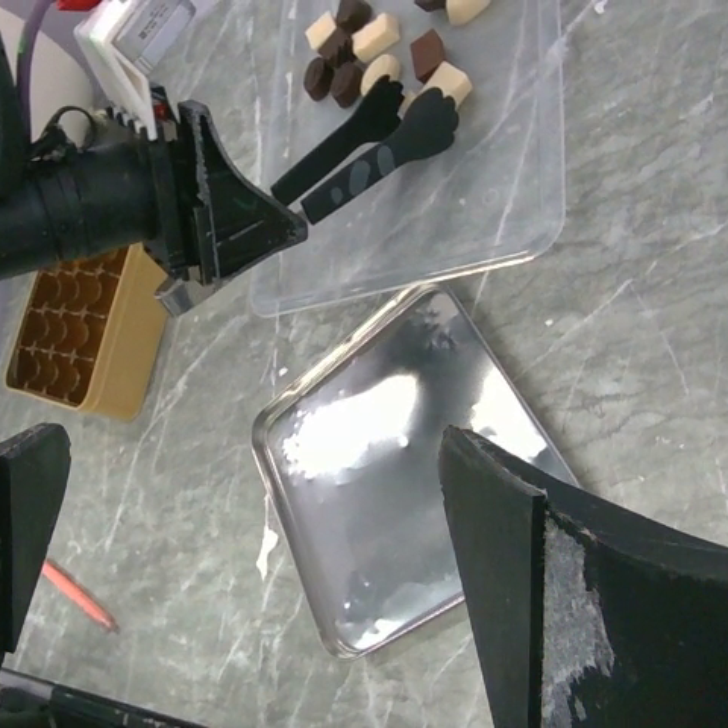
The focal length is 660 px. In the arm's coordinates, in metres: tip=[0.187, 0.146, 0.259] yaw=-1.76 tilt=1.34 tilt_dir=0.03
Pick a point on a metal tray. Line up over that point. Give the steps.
Metal tray: pixel (348, 433)
Spot straight below the gripper: (622, 538)
Offset right in the picture ≈ -0.160 m
Offset up in the picture ≈ 0.082 m
Picture right, in the arm's axes = (cos(yaw), sin(yaw)) = (cos(-1.76), sin(-1.76)) = (-0.188, -0.982)
Picture up, in the arm's axes = (-sin(yaw), cos(yaw)) = (0.982, -0.188)
Move = offset right × picture right + offset up × picture up = -0.160 × (-0.188, -0.982) + 0.082 × (0.982, -0.188) = (0.111, 0.142) m
Target = tip + move = (0.187, 0.146) + (0.111, 0.142) = (0.298, 0.288) m
Distance to move = √(0.111² + 0.142²) = 0.180 m
Lined up already (within 0.02 m)? 0.180 ≥ 0.02, so no
